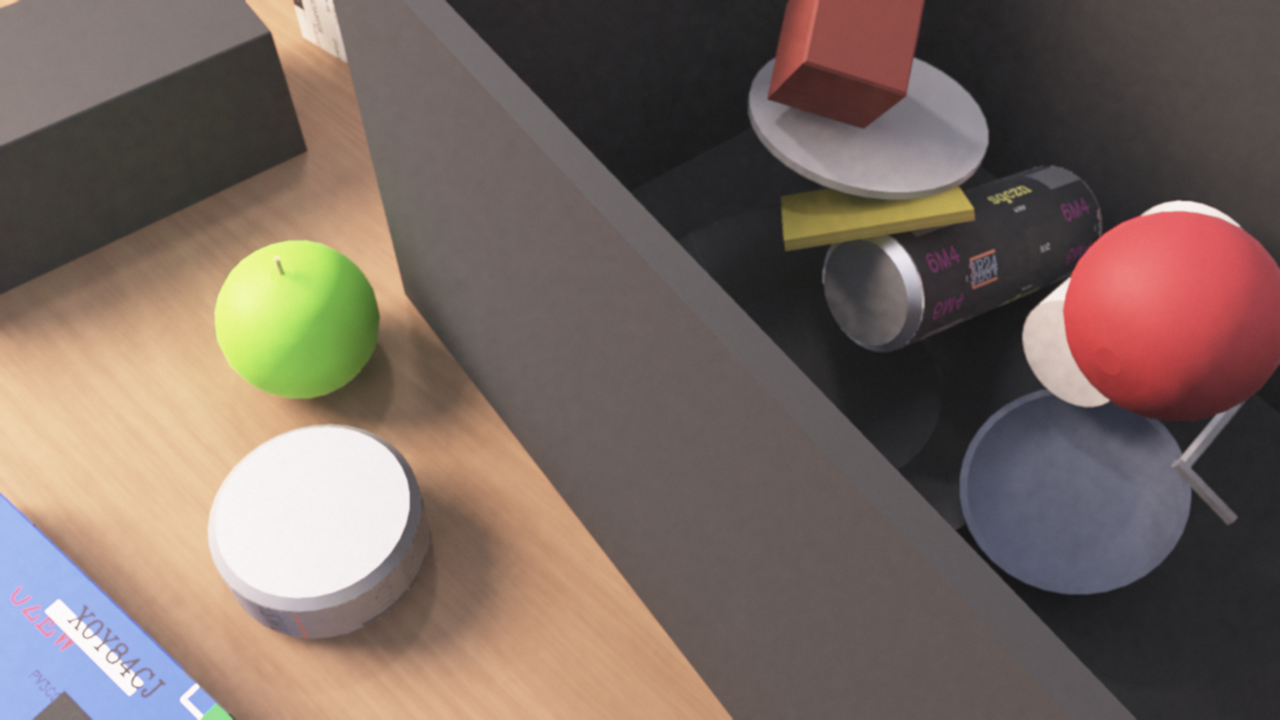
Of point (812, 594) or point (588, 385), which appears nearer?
point (812, 594)

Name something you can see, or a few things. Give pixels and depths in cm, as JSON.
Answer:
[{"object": "cube", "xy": [845, 57], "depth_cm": 47.8}, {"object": "coaster", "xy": [887, 148], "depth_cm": 51.7}]

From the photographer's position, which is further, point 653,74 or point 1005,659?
point 653,74

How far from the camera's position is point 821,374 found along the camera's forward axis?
0.569m

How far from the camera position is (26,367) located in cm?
57.8

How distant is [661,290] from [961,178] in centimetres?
22.5

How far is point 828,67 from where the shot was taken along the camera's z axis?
0.476 meters

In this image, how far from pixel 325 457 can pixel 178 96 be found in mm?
203

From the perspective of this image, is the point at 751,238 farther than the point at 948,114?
Yes

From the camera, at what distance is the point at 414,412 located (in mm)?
564

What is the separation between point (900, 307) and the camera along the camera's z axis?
490mm

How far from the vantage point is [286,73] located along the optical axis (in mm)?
694

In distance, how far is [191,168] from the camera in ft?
2.032

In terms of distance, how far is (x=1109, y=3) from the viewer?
52.9 cm

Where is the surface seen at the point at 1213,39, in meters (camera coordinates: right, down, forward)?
(0.230, -0.129, 0.494)

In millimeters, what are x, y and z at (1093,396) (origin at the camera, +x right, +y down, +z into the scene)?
(178, 14, 485)

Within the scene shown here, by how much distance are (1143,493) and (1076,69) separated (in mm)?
198

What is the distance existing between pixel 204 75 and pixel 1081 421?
429 mm
